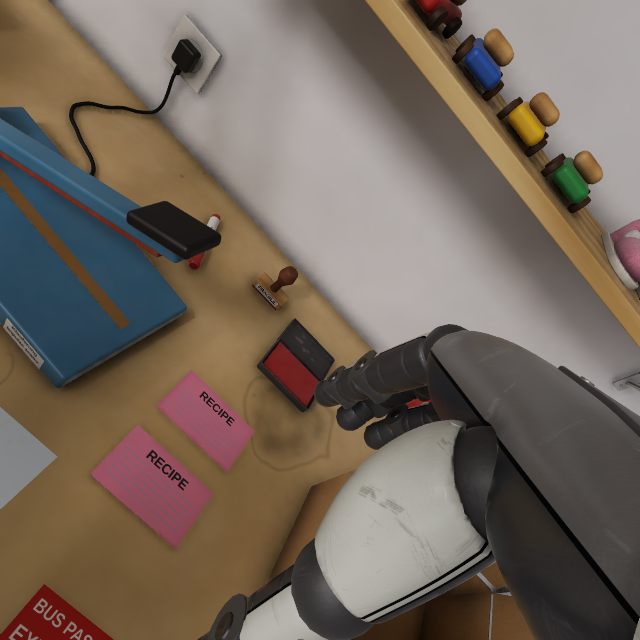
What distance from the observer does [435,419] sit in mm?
157

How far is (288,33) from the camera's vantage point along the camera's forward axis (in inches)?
27.01

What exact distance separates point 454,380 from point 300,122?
748 millimetres

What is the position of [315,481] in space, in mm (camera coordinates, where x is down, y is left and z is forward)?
(245, 7, 673)

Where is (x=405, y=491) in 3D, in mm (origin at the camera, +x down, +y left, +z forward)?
(28, -14, 73)

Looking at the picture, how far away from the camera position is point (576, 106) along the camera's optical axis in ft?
1.977

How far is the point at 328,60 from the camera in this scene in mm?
685

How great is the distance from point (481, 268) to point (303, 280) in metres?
0.338

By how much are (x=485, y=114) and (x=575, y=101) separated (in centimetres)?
24.9

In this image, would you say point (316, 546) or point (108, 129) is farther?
point (108, 129)

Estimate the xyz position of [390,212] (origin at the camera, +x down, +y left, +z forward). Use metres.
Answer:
(-0.188, -0.123, 0.775)

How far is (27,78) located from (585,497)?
0.881m

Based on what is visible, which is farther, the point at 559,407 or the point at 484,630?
the point at 484,630

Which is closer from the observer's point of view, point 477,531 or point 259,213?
point 477,531

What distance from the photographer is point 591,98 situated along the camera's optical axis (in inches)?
23.32

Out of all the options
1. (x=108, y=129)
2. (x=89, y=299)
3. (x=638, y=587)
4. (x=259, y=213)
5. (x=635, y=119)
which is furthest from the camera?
(x=259, y=213)

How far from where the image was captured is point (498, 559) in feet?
0.204

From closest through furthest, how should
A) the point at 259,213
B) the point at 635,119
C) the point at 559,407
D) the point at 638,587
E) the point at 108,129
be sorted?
the point at 638,587 < the point at 559,407 < the point at 635,119 < the point at 108,129 < the point at 259,213

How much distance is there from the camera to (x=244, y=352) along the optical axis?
0.703 meters

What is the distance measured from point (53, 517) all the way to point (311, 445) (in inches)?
14.29

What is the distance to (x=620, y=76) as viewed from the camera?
0.570m

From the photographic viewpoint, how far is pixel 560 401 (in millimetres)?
70

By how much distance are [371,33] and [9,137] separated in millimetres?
495
